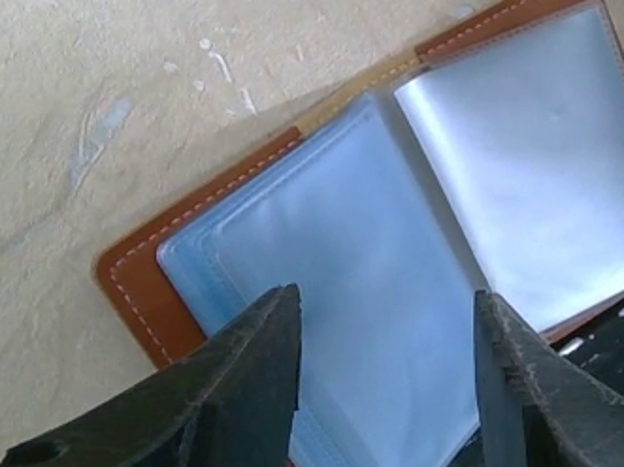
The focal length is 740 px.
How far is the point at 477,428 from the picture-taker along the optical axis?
205 millimetres

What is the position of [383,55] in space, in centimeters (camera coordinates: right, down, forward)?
(1.9, -4.8, 19.5)

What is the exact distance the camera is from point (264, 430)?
0.114m

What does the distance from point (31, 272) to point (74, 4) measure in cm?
6.2

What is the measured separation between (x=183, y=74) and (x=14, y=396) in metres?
0.086

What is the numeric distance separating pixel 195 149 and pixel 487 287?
8.8 centimetres

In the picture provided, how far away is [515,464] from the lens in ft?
0.274

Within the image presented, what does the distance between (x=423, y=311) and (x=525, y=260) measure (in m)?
0.038

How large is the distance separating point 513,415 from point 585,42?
0.480 ft

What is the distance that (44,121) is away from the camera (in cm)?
17.6

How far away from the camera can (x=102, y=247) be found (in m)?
0.186

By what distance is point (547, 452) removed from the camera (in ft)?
0.234

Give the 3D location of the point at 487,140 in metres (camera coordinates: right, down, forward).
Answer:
(0.048, -0.026, 0.197)

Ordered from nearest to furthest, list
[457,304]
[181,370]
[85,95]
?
[181,370] < [85,95] < [457,304]

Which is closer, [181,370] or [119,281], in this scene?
[181,370]

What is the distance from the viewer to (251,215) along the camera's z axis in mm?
175

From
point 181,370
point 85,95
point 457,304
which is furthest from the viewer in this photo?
point 457,304

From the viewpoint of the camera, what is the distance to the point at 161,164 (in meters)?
0.185

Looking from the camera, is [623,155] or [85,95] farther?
[623,155]

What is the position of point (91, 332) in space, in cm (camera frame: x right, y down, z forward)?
(-5.2, 2.4, 18.9)

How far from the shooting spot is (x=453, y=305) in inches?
7.80

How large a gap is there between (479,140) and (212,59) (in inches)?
2.88
